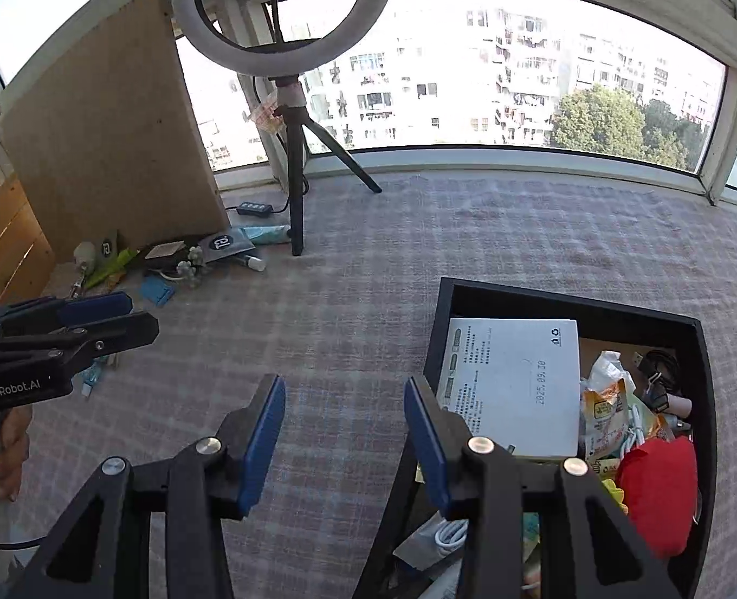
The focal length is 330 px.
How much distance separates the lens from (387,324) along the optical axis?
0.349 metres

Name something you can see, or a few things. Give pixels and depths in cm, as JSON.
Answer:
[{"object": "white box", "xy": [516, 385], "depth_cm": 24.0}]

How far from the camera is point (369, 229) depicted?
0.439m

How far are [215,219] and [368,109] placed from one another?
29.3 centimetres

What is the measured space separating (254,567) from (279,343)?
0.235 meters

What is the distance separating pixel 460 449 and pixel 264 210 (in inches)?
18.69

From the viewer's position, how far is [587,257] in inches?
14.31

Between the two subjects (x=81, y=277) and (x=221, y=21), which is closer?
(x=221, y=21)

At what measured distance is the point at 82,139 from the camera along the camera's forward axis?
35.4 centimetres

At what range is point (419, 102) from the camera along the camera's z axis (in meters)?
0.451

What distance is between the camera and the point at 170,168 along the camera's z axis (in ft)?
1.301

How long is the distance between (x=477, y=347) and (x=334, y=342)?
0.147m

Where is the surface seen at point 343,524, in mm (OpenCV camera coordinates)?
(-17, 190, 236)

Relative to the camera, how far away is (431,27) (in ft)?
1.138

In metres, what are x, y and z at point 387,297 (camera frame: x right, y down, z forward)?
(0.021, -0.002, 0.369)

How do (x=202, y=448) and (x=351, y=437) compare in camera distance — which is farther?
(x=351, y=437)

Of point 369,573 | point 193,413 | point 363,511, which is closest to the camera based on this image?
point 369,573

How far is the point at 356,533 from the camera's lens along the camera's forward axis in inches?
9.04
